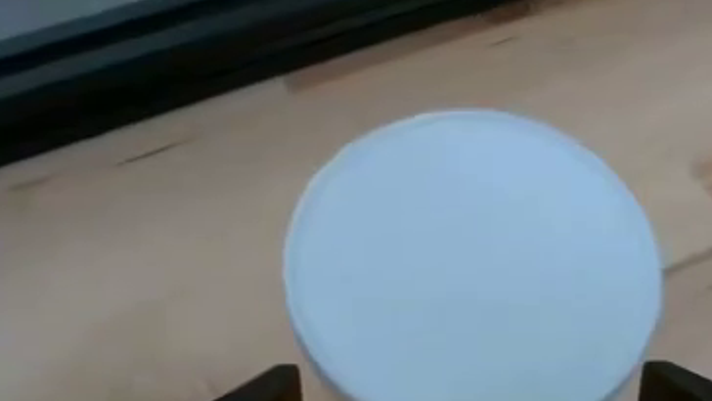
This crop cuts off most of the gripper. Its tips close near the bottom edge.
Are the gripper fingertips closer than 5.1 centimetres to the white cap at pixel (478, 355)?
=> Yes
